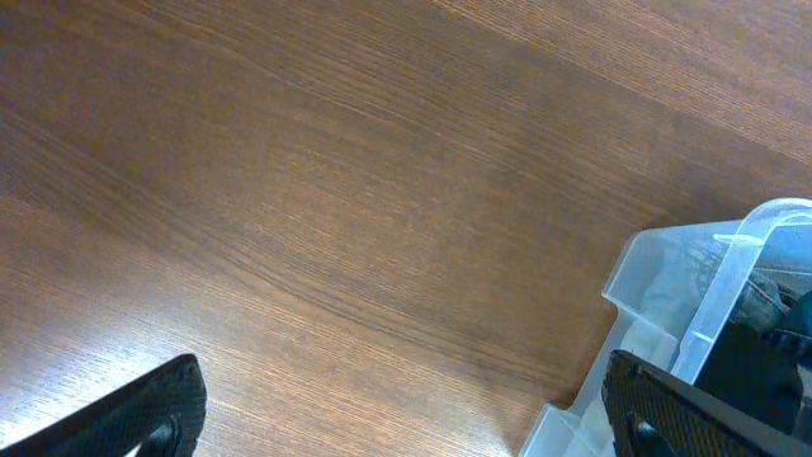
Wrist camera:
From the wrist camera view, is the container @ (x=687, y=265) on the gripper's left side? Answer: No
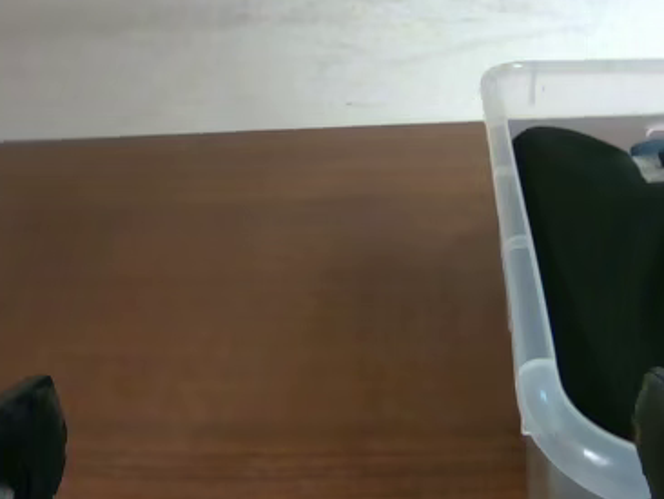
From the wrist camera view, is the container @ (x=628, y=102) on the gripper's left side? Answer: No
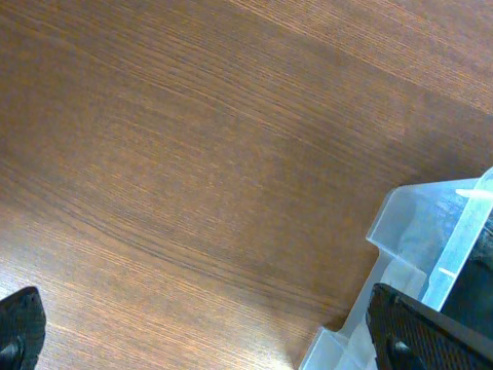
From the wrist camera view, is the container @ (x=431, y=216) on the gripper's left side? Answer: No
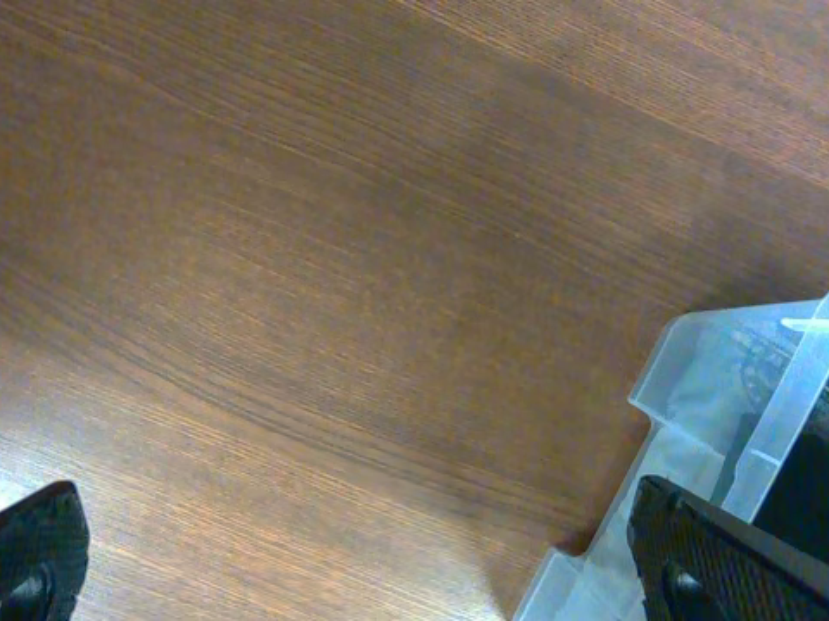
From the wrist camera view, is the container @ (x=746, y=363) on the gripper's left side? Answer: No
